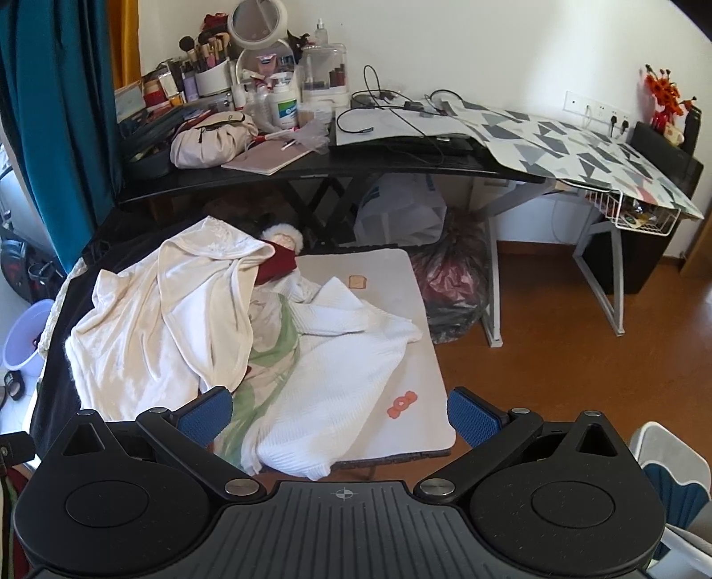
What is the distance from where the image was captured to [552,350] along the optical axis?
1.215 metres

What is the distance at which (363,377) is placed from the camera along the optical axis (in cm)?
58.9

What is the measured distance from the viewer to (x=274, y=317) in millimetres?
617

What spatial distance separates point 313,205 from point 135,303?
3.119 feet

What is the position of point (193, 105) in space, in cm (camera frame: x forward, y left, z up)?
(84.9, 45.8, 64.9)

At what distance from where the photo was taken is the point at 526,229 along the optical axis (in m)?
1.503

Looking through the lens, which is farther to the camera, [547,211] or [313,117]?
[547,211]

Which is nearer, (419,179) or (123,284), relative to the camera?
(123,284)

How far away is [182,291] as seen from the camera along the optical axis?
59.4 cm

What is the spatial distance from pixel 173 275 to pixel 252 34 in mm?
831

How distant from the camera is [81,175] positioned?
2.004 ft

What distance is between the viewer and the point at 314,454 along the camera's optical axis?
483 millimetres

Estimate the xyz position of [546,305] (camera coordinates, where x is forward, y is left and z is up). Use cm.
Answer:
(137.4, -99.3, 1.9)

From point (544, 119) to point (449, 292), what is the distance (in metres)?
0.865

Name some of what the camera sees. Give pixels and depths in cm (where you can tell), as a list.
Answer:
- dark plastic bag (453, 285): 112.4 cm
- long black desk (311, 167): 71.9 cm
- teal curtain (53, 111)
- low table (411, 364): 61.9 cm
- green-and-white patterned garment (271, 351): 60.9 cm
- white waffle-knit cloth (347, 382): 58.4 cm

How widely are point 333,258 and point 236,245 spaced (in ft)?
0.806

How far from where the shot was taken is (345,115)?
821 millimetres

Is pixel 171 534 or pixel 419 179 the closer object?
pixel 171 534
